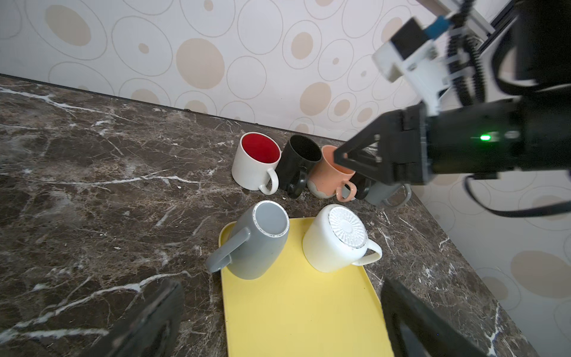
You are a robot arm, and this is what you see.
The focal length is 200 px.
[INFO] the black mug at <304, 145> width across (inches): 3
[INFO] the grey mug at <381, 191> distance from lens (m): 0.52
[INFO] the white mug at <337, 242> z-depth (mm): 302
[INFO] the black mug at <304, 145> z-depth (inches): 18
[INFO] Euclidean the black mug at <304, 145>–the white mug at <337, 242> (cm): 23
